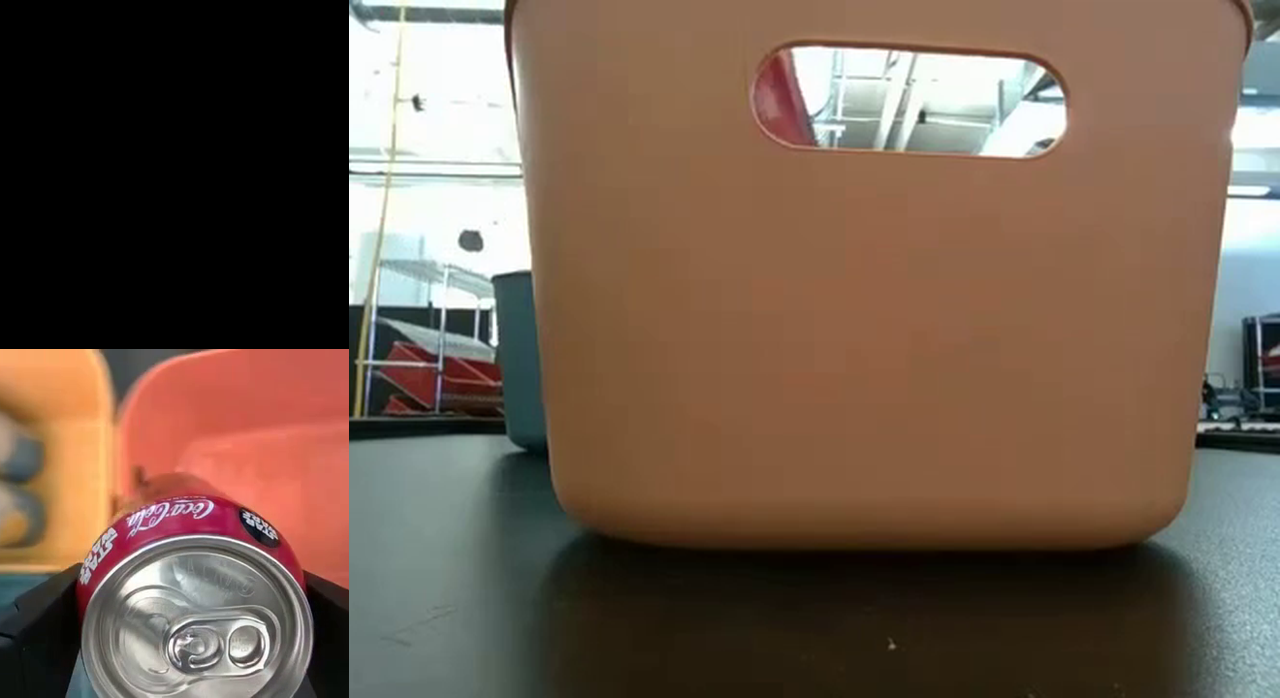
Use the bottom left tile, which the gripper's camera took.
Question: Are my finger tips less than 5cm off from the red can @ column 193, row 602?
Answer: Yes

